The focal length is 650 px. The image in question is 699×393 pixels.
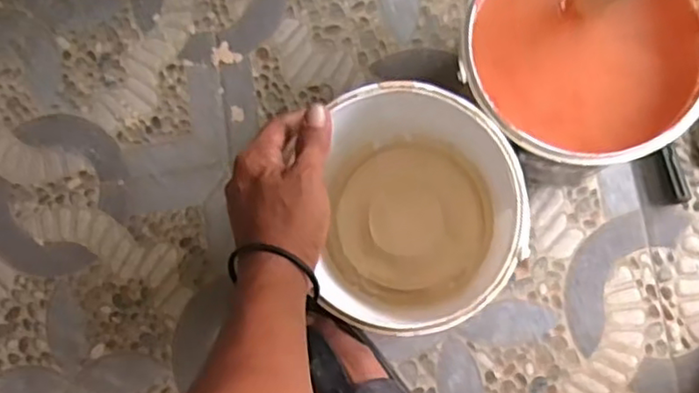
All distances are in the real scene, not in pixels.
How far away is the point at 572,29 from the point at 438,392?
35.7cm

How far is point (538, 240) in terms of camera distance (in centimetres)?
63.9

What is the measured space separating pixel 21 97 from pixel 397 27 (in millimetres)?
422

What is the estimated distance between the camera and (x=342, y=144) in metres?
0.657

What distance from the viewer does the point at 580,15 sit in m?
0.506

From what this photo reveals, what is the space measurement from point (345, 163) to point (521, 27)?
8.90 inches

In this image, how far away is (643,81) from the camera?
494 mm

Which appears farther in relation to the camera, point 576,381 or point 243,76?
point 243,76

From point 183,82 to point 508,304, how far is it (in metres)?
0.411

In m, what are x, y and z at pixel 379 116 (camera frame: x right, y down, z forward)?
(0.031, -0.081, 0.657)

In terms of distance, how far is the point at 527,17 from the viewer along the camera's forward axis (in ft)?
1.665

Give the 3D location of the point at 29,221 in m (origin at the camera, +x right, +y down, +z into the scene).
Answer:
(-0.345, 0.027, 0.702)

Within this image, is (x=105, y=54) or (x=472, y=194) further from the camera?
(x=105, y=54)

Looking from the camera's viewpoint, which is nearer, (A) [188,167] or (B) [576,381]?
(B) [576,381]

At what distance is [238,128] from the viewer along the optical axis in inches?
26.98

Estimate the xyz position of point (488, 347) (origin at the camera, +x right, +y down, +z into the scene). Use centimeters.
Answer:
(13.6, 14.8, 63.6)

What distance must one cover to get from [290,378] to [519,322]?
35.1 cm

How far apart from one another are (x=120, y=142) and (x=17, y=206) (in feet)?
0.439

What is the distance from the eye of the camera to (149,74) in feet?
2.326

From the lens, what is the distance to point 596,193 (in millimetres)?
638

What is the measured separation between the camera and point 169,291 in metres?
0.680
